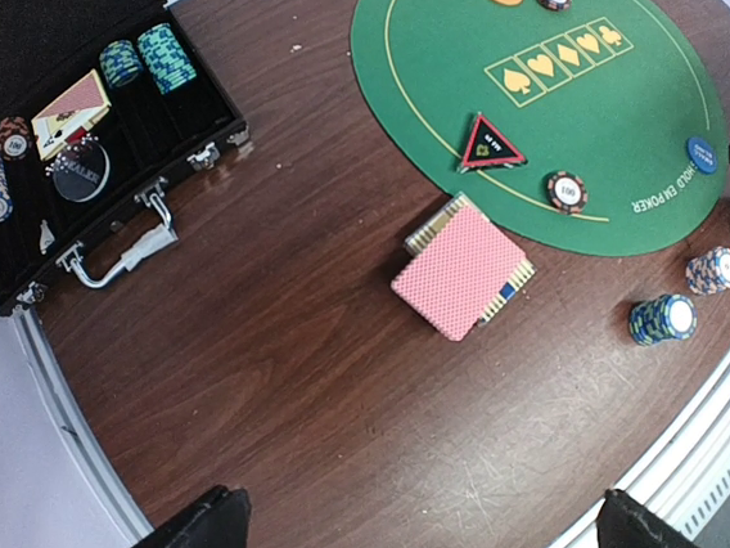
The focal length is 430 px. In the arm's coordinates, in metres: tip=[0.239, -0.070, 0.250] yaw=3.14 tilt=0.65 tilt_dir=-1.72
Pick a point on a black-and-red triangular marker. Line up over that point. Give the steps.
Black-and-red triangular marker: at (489, 149)
Spot straight below the gripper: (384, 427)
Error right in the picture ≈ 0.090 m
Error up in the picture ≈ 0.239 m
Picture right, in the arm's axes = (cos(yaw), sin(yaw)) = (cos(3.14), sin(3.14)) = (-1.000, 0.002)
Picture up, in the arm's axes = (-sin(yaw), cos(yaw)) = (-0.002, -1.000)
Move = error right × picture right + error up × picture up = 0.090 × (-1.000, 0.002) + 0.239 × (-0.002, -1.000) = (-0.090, -0.239) m
Goal = tip + move = (0.239, -0.070) + (-0.090, -0.239) = (0.149, -0.309) m
Distance to move = √((-0.090)² + (-0.239)²) = 0.255 m
Already lined up (within 0.02 m)? 0.255 ≥ 0.02, so no
